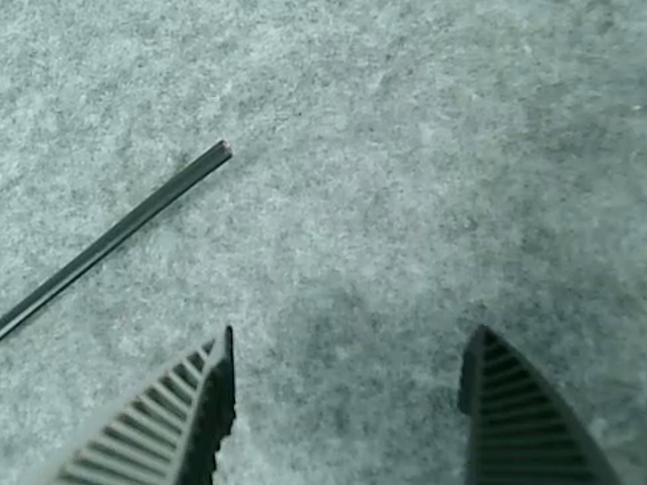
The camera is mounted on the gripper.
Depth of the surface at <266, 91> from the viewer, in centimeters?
15.8

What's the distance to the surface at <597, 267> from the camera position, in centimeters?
13.5

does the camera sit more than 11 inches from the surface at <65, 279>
No

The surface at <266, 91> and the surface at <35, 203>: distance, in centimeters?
7.1

